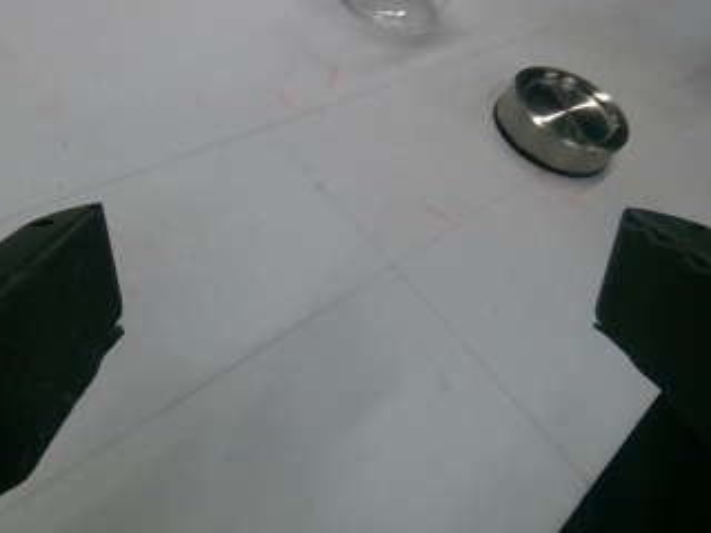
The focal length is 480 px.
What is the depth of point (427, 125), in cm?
26.1
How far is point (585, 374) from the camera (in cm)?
19.6
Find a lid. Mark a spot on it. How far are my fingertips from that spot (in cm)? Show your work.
Where the fingertips would meet: pixel (350, 245), depth ≈ 10.8 cm
Lid: pixel (561, 123), depth ≈ 26.0 cm
Forward = object depth - fingertip depth = 26.0 - 10.8 = 15.2 cm
Right of the fingertips ≈ 12.1 cm
Down from the fingertips ≈ -7.3 cm
Total distance = √(forward² + right² + down²) = √(15.2² + 12.1² + (-7.3)²) = 20.8 cm
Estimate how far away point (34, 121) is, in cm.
20.0
